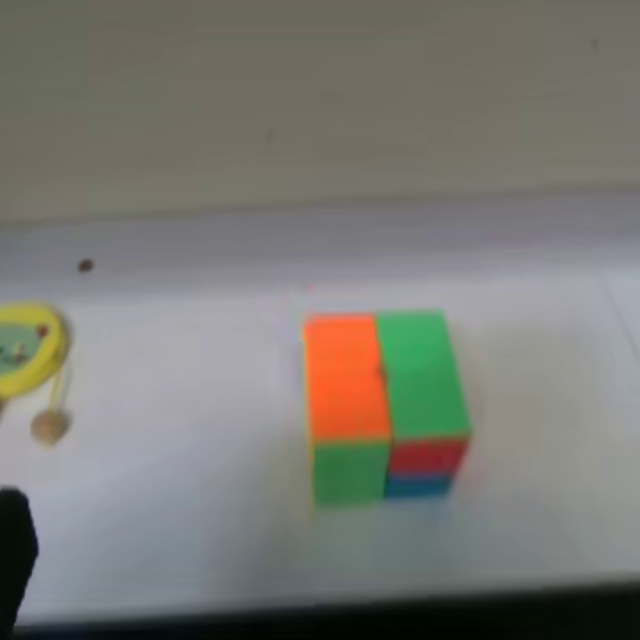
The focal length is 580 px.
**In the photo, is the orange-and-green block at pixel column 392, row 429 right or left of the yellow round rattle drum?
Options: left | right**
right

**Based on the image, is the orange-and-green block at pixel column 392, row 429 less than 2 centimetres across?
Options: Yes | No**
No

